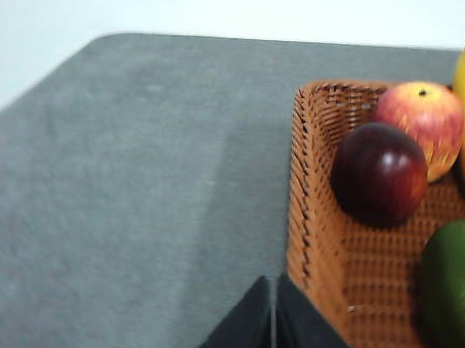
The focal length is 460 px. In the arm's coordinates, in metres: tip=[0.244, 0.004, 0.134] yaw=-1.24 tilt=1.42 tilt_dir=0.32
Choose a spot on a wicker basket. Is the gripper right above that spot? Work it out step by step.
Wicker basket: pixel (320, 240)
Where the gripper would land: below the image
Offset right in the image ~ 0.026 m
Offset up in the image ~ 0.103 m
Image right, in the arm's axes = (cos(yaw), sin(yaw)) = (cos(-1.24), sin(-1.24)) = (0.325, -0.946)
Image up, in the arm's axes = (-sin(yaw), cos(yaw)) = (0.946, 0.325)
Move = offset right * image right + offset up * image up = 0.026 * (0.325, -0.946) + 0.103 * (0.946, 0.325) = (0.106, 0.009) m
New position = tip + move = (0.244, 0.004) + (0.106, 0.009) = (0.350, 0.013) m
Distance to move = sqrt(0.106**2 + 0.009**2) = 0.106 m
Lined up (within 0.02 m)? 0.106 >= 0.02, so no
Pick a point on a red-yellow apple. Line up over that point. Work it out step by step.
Red-yellow apple: pixel (423, 122)
Where the gripper would land: below the image
Offset right in the image ~ 0.105 m
Offset up in the image ~ 0.213 m
Image right, in the arm's axes = (cos(yaw), sin(yaw)) = (cos(-1.24), sin(-1.24)) = (0.325, -0.946)
Image up, in the arm's axes = (-sin(yaw), cos(yaw)) = (0.946, 0.325)
Move = offset right * image right + offset up * image up = 0.105 * (0.325, -0.946) + 0.213 * (0.946, 0.325) = (0.236, -0.030) m
New position = tip + move = (0.244, 0.004) + (0.236, -0.030) = (0.480, -0.026) m
Distance to move = sqrt(0.236**2 + (-0.030)**2) = 0.238 m
Lined up before the move (within 0.02 m)? 0.238 >= 0.02, so no
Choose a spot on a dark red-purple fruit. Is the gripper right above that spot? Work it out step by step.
Dark red-purple fruit: pixel (378, 175)
Where the gripper would land: below the image
Offset right in the image ~ 0.067 m
Offset up in the image ~ 0.164 m
Image right, in the arm's axes = (cos(yaw), sin(yaw)) = (cos(-1.24), sin(-1.24)) = (0.325, -0.946)
Image up, in the arm's axes = (-sin(yaw), cos(yaw)) = (0.946, 0.325)
Move = offset right * image right + offset up * image up = 0.067 * (0.325, -0.946) + 0.164 * (0.946, 0.325) = (0.177, -0.010) m
New position = tip + move = (0.244, 0.004) + (0.177, -0.010) = (0.421, -0.006) m
Distance to move = sqrt(0.177**2 + (-0.010)**2) = 0.177 m
Lined up (within 0.02 m)? 0.177 >= 0.02, so no
